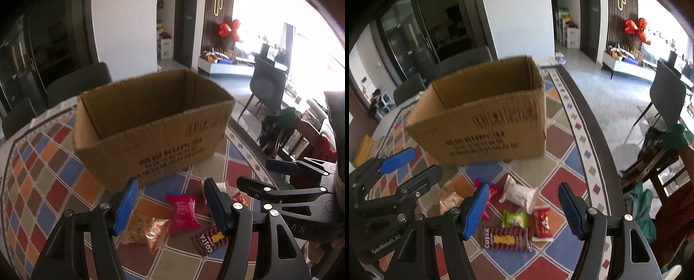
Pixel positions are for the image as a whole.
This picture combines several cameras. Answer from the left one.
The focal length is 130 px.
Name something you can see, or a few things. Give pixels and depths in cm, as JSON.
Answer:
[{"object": "striped Costa packet", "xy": [210, 239], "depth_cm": 18.2}, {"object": "open cardboard box", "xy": [150, 129], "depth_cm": 14.0}, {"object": "golden packet", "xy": [144, 230], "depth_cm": 16.5}, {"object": "pink packet", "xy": [183, 212], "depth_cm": 19.6}]

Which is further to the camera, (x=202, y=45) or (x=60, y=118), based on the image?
(x=202, y=45)

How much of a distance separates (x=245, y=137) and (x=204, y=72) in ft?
7.53

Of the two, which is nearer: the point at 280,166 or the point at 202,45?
the point at 280,166

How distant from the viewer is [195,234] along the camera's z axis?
195mm

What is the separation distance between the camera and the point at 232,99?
0.607 feet

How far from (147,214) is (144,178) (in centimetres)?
7.0

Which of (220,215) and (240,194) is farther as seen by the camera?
(240,194)

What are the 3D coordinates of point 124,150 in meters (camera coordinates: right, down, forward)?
(-0.052, 0.005, 0.144)

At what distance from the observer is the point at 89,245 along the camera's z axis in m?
0.16

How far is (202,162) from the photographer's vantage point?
288 millimetres

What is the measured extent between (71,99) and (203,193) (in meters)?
0.66

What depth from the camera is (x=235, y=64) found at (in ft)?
6.63

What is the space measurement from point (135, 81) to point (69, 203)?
0.968 feet

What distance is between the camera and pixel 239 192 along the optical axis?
0.23 m

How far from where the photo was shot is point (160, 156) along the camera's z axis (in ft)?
0.62

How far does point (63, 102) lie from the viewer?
1.493 feet

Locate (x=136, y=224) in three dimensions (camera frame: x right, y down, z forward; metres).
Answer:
(-0.054, 0.122, 0.179)
